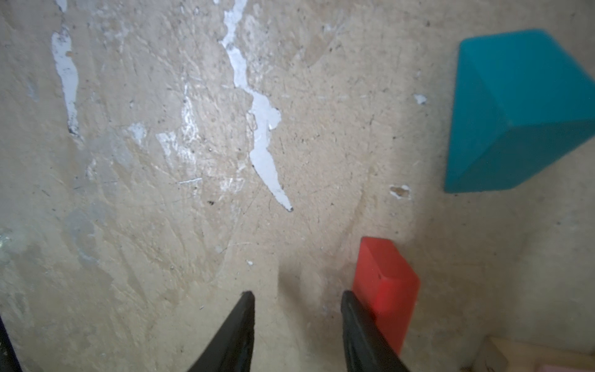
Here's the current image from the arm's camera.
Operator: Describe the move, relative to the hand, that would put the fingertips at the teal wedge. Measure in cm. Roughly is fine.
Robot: To get to the teal wedge: 7 cm right, 8 cm up and 1 cm forward.
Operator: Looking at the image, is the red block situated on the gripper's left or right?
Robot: Hmm, right.
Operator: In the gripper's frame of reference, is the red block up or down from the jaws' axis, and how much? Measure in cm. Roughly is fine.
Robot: 2 cm up relative to the gripper axis.
